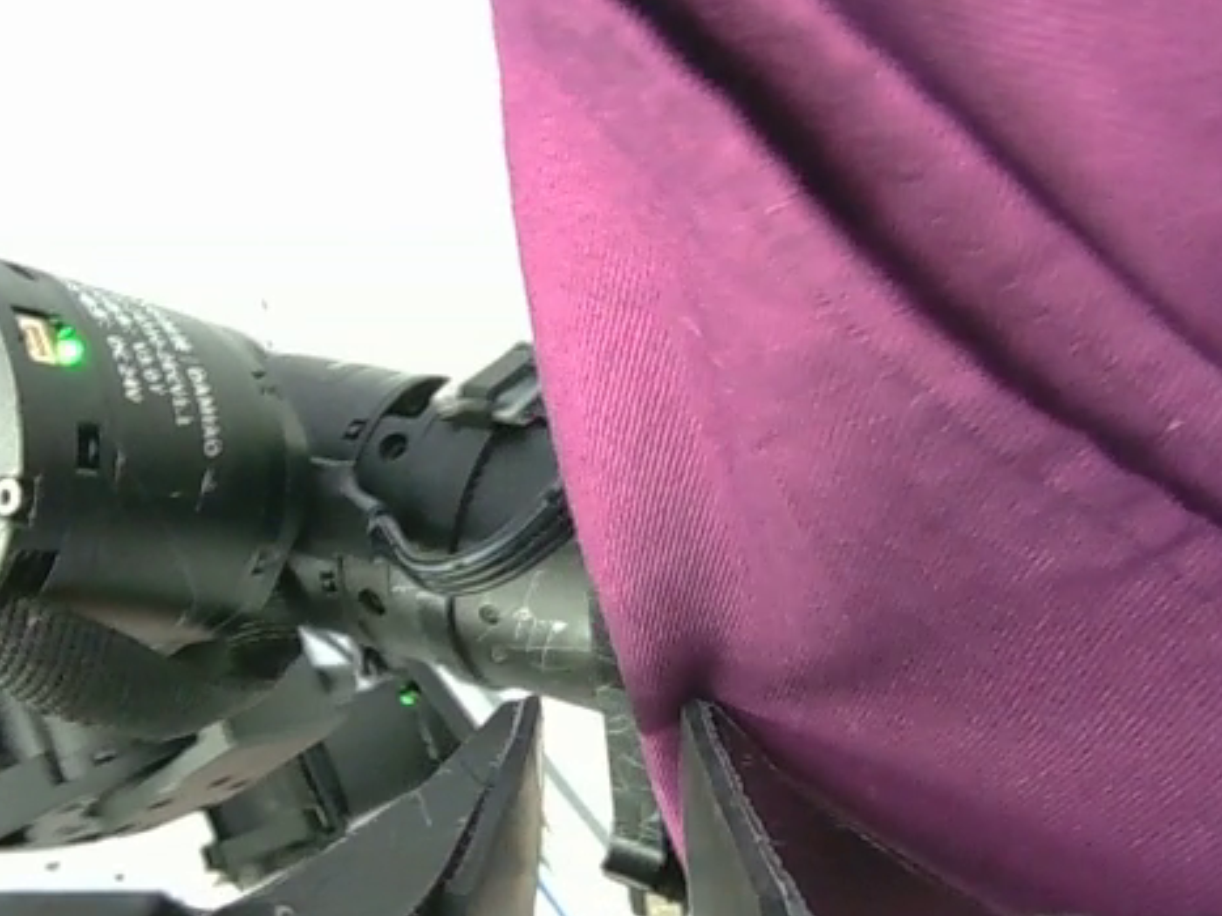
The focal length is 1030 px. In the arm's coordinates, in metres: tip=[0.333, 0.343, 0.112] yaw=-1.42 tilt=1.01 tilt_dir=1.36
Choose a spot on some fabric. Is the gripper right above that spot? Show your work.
Fabric: at (979, 291)
Spot straight below the gripper: (626, 714)
Gap right in the picture ≈ 0.032 m
Gap up in the picture ≈ 0.067 m
Picture right, in the arm's axes = (cos(yaw), sin(yaw)) = (cos(-1.42), sin(-1.42)) = (0.150, -0.989)
Picture up, in the arm's axes = (-sin(yaw), cos(yaw)) = (0.989, 0.150)
Move = gap right · picture right + gap up · picture up = 0.032 · (0.150, -0.989) + 0.067 · (0.989, 0.150) = (0.071, -0.022) m
Target = tip + move = (0.333, 0.343) + (0.071, -0.022) = (0.404, 0.321) m
Length of the move = √(0.071² + (-0.022)²) = 0.074 m
Lined up (within 0.02 m)? 0.074 ≥ 0.02, so no
